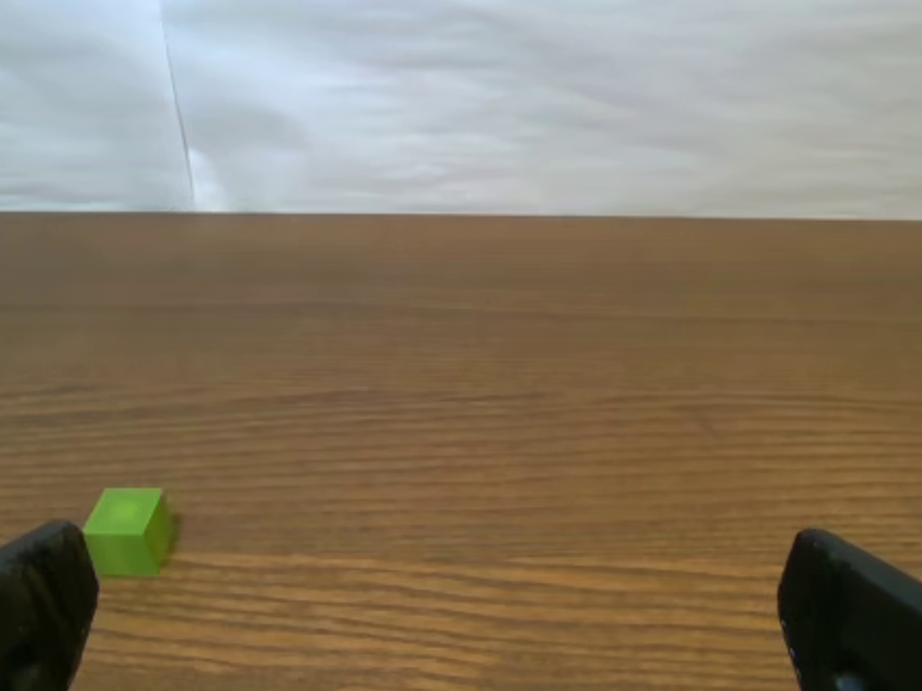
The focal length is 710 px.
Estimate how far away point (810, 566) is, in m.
0.091
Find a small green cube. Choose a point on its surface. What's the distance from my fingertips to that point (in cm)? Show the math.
Where the fingertips would meet: pixel (435, 566), depth ≈ 9.9 cm
Small green cube: pixel (130, 525), depth ≈ 29.0 cm
Forward = object depth - fingertip depth = 29.0 - 9.9 = 19.1 cm
Right of the fingertips ≈ -12.4 cm
Down from the fingertips ≈ 4.2 cm
Distance = √(forward² + right² + down²) = √(19.1² + (-12.4)² + 4.2²) = 23.2 cm
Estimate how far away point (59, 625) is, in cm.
9.1
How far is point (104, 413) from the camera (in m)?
0.397
